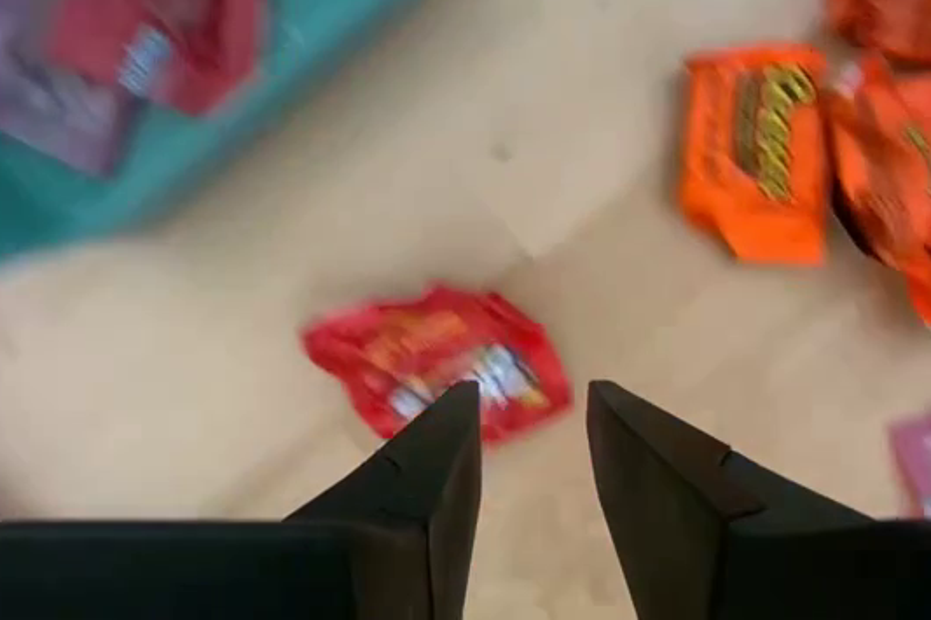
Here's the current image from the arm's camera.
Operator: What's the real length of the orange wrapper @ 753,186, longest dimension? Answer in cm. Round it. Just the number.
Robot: 7
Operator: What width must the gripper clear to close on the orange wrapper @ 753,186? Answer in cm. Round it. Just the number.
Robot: 5
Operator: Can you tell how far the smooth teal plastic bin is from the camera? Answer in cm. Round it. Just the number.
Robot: 17
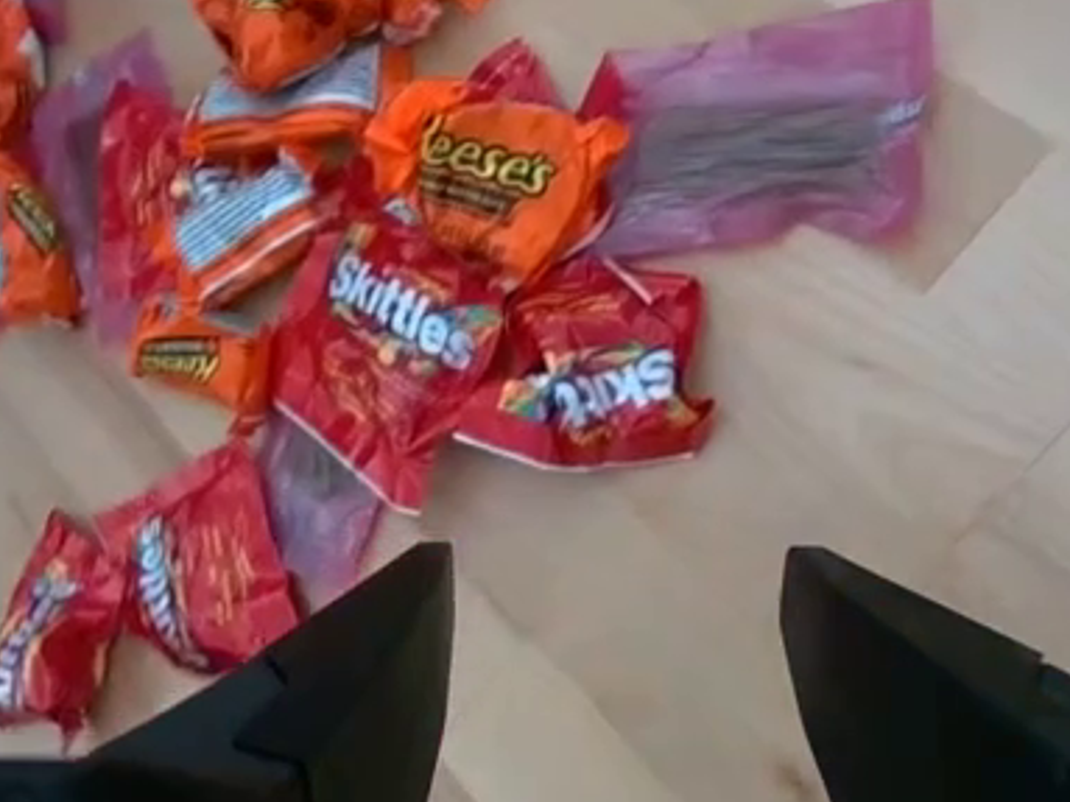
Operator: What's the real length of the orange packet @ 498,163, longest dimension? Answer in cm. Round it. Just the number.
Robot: 7
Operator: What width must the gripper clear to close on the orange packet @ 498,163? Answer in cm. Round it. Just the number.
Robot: 4
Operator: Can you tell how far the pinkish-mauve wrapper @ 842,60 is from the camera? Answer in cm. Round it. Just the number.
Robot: 24
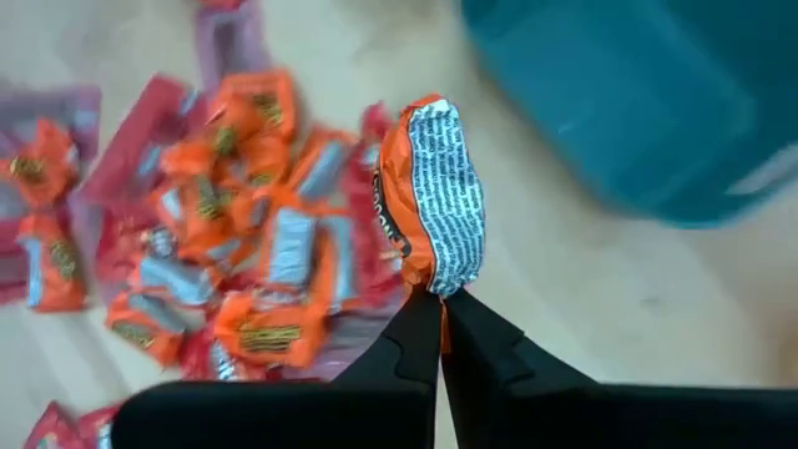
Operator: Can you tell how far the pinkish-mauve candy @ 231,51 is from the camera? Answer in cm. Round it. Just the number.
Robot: 31
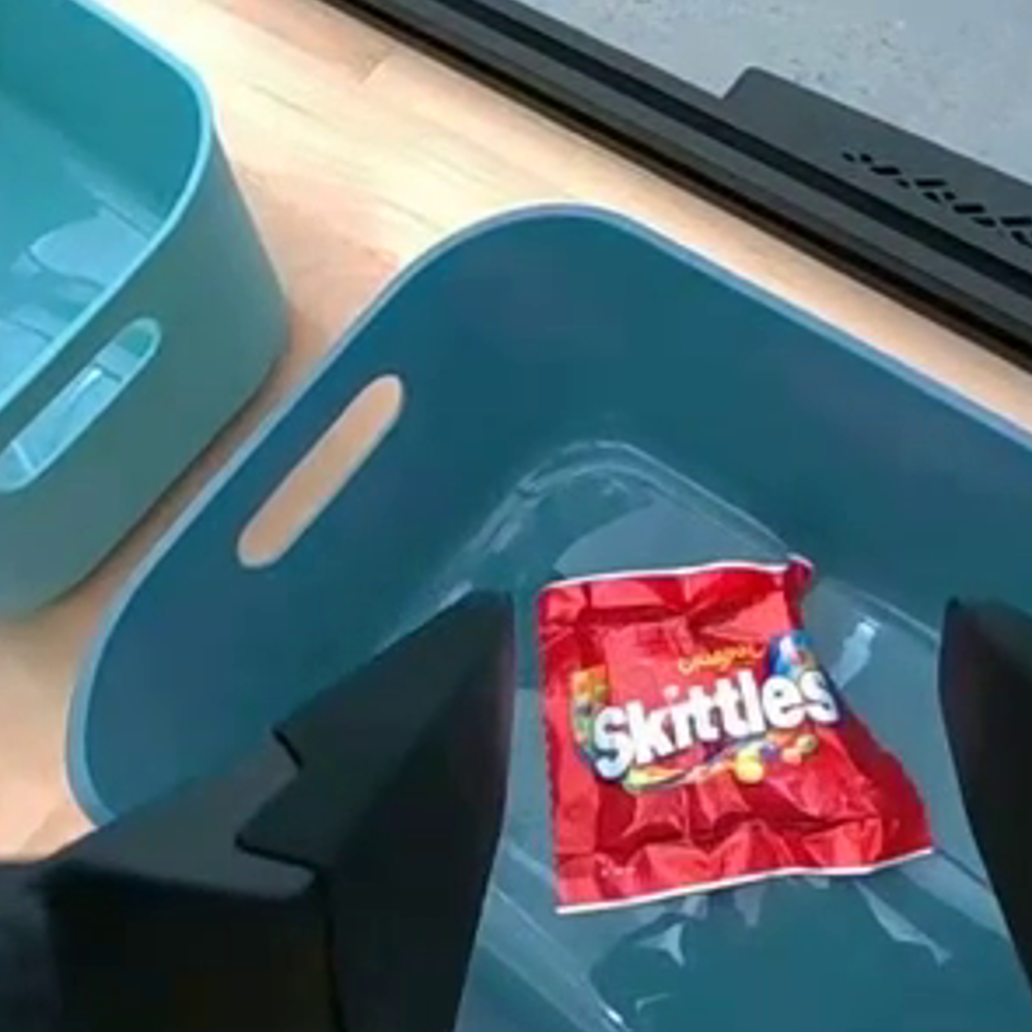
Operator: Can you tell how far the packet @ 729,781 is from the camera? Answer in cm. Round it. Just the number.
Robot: 24
